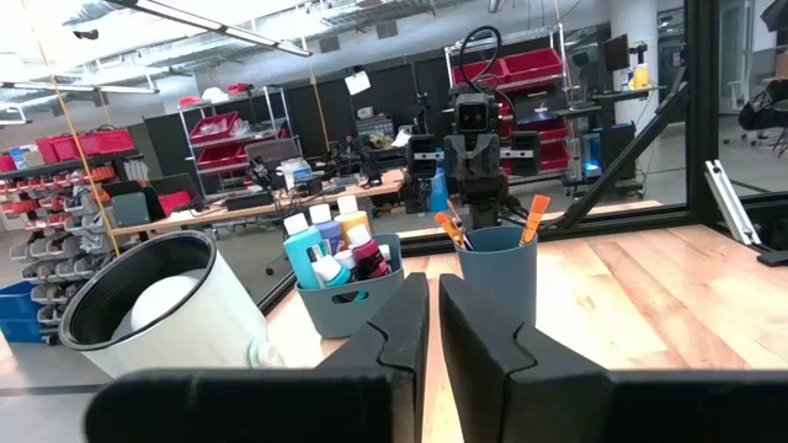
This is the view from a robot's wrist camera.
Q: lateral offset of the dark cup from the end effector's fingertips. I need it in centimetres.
9 cm right
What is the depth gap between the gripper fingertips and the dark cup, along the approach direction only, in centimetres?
26 cm
